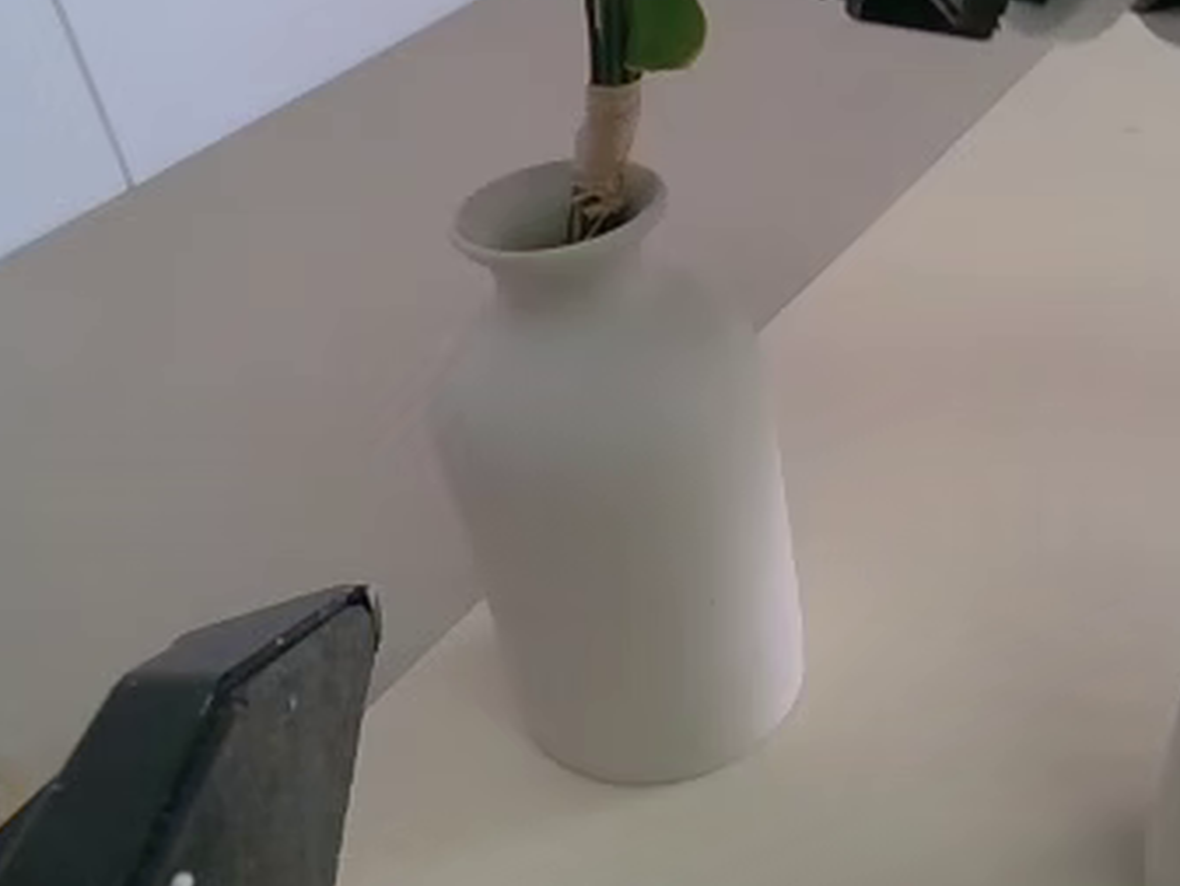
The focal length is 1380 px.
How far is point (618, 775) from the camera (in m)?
0.353
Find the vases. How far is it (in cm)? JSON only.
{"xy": [618, 516], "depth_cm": 30.7}
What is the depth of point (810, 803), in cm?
34.0
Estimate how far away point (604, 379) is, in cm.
29.1
